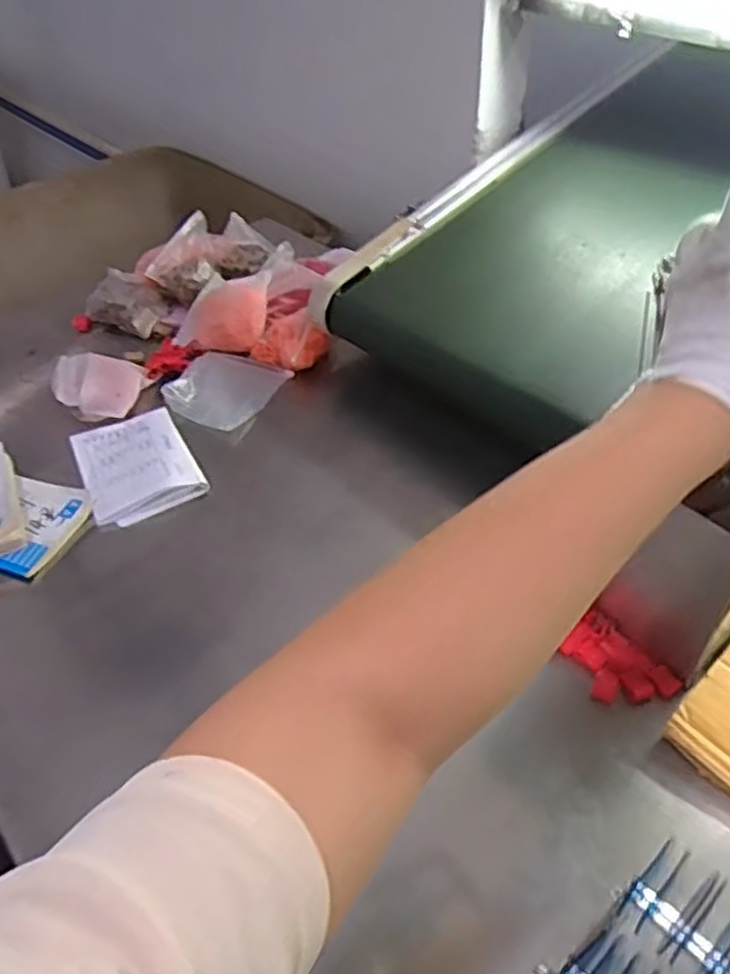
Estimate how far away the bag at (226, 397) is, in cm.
104.4
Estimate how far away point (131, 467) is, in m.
0.933
